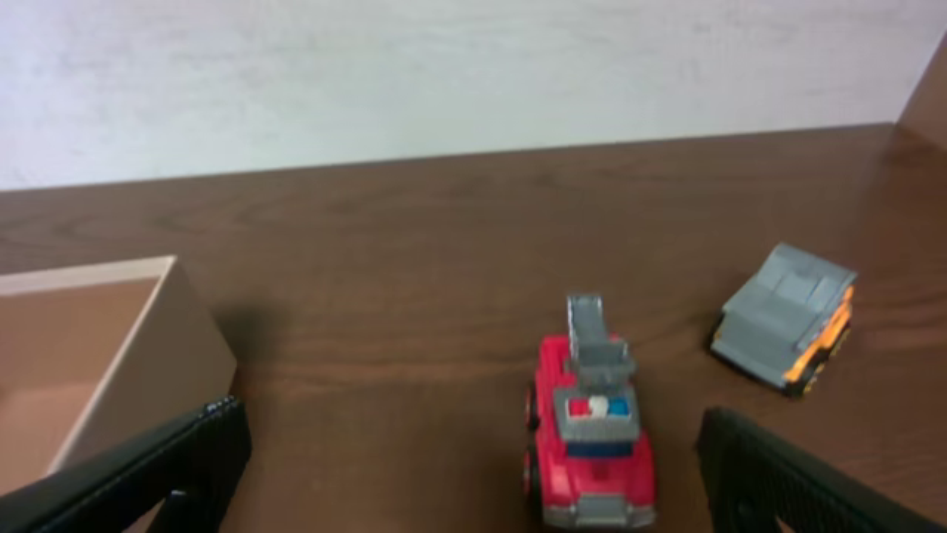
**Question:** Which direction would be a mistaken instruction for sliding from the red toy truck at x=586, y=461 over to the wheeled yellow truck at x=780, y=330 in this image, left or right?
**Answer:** left

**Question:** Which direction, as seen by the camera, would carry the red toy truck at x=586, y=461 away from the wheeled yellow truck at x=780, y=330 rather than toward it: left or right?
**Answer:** left

